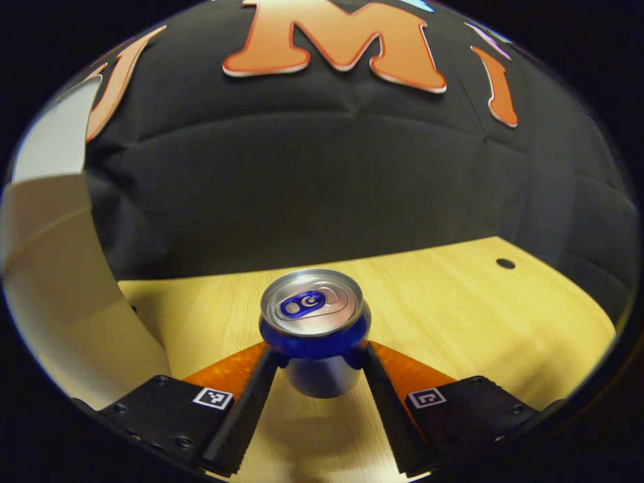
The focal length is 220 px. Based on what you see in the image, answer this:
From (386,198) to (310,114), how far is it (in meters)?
0.217

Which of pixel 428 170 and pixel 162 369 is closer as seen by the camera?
pixel 162 369

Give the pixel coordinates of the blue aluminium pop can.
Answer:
(313, 327)

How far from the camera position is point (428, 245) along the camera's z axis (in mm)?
492

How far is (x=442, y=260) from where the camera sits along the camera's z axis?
17.73 inches

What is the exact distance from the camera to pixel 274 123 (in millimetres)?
259

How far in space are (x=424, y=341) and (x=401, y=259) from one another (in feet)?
0.770

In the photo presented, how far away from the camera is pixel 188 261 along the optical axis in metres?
0.372

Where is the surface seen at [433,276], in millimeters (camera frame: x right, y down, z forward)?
(233, 83, 402)

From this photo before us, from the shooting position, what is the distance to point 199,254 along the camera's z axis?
1.207ft

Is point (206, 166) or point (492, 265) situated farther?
point (492, 265)

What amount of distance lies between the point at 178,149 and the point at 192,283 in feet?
1.042

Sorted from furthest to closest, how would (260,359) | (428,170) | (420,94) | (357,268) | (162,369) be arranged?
(357,268)
(428,170)
(420,94)
(162,369)
(260,359)

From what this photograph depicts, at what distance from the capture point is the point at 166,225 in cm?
31.2

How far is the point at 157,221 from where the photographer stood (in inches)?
11.92

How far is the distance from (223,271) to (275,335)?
1.179 feet

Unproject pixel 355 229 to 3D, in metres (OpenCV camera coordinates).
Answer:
(0.066, -0.026, 0.414)

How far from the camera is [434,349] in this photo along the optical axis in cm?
25.0
